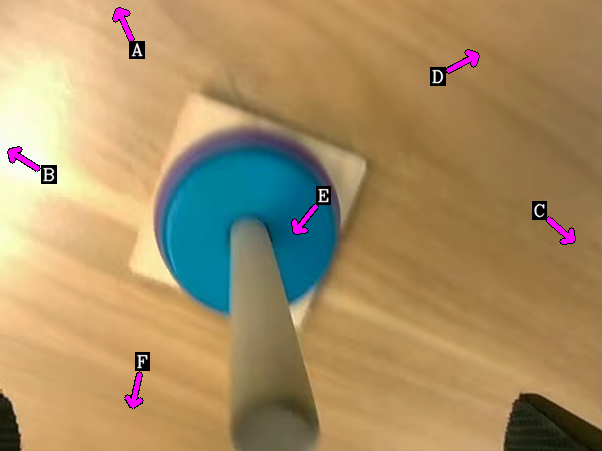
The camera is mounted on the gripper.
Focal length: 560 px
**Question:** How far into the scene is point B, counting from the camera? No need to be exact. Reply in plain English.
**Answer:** The estimated depth of point B from the camera is 24 cm.

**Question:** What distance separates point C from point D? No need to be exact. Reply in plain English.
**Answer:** Point C and point D sit about 11 cm from each other.

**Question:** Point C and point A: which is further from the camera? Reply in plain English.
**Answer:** In this photo, of point C and point A, the more distant one is point C.

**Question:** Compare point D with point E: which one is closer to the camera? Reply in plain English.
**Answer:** Looking at point D and point E, what sits nearer the lens is point E.

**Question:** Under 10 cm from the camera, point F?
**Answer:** no

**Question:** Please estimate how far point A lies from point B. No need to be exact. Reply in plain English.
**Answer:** The distance from point A to point B is 8 cm.

